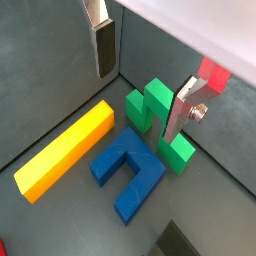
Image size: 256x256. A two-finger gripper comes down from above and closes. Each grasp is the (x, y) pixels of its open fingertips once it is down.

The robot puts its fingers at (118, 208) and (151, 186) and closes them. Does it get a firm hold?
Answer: No

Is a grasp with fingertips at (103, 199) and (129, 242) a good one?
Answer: No

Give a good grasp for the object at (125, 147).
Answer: [[126, 170], [158, 210]]

